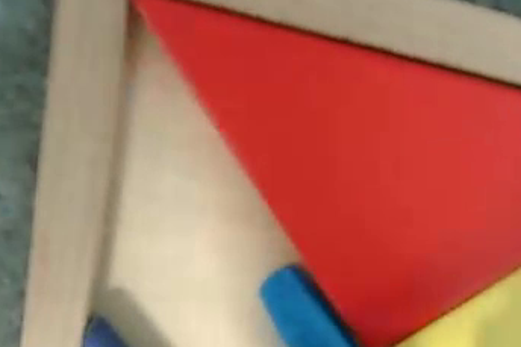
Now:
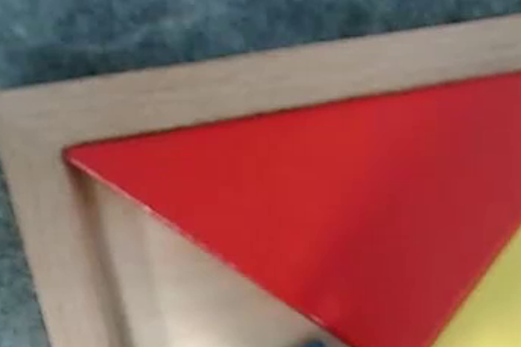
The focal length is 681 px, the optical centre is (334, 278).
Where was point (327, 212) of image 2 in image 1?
[370, 165]
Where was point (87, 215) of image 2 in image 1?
[126, 68]
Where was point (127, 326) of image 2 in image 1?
[120, 197]
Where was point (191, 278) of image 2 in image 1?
[204, 174]
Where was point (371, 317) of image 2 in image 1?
[368, 282]
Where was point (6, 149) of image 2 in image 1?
out of view
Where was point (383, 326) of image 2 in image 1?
[376, 295]
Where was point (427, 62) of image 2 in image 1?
out of view
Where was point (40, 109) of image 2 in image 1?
out of view
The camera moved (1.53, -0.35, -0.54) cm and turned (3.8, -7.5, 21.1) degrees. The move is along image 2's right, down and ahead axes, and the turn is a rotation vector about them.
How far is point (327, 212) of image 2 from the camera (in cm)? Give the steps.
Same point in image 1: (370, 165)
Lens distortion: small
With the camera's turn undone = (370, 165) rotated by (-3.8, 7.5, -21.1) degrees = (422, 187)
Parallax in x = 422 - 327 = 95 px
Pixels from centre = 422 - 334 = 88 px
Depth = (focal length · move right - pixels from centre · move ahead) / parallax = (681 · 1.53 - 88 · (-0.54)) / 95 = (1041.93 - (-47.52)) / 95 = 1089.45 / 95 = 11.5 cm
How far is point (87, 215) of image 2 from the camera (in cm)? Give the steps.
Same point in image 1: (126, 68)
Lens distortion: small
With the camera's turn undone = (126, 68) rotated by (-3.8, 7.5, -21.1) degrees = (171, 190)
Parallax in x = 171 - 87 = 84 px
Pixels from centre = 171 - 334 = -163 px
Depth = (focal length · move right - pixels from centre · move ahead) / parallax = (681 · 1.53 - (-163) · (-0.54)) / 84 = (1041.93 - 88.02) / 84 = 953.91 / 84 = 11.4 cm
